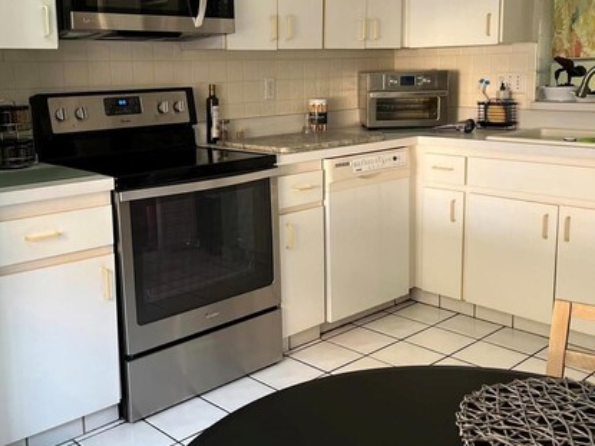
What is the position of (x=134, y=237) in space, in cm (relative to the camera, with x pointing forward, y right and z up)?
(249, -58, -5)

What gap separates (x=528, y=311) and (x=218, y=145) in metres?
1.66

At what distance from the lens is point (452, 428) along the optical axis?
1.13 m

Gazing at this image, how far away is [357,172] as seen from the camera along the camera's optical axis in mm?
3345

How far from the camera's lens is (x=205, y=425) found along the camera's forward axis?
260cm

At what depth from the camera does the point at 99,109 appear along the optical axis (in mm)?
2913

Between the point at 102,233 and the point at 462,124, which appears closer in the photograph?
the point at 102,233

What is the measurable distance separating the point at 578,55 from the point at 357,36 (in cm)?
147

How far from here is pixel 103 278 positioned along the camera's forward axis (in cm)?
244

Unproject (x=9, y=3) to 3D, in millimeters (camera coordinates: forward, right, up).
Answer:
(2344, -989, 752)

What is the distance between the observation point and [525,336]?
3.45 metres

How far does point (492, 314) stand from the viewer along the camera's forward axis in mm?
3622

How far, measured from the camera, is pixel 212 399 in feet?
9.22

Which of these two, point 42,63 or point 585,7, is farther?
point 585,7

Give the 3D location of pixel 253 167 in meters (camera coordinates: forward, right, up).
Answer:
(2.86, -0.18, 0.23)

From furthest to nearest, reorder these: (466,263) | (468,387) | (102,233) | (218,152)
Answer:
1. (466,263)
2. (218,152)
3. (102,233)
4. (468,387)

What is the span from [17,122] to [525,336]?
2.48 metres

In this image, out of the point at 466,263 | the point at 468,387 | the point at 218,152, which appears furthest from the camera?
the point at 466,263

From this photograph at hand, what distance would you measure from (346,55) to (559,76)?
1197 mm

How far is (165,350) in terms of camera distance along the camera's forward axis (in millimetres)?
2674

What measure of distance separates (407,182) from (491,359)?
3.21ft

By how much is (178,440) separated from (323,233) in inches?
46.2
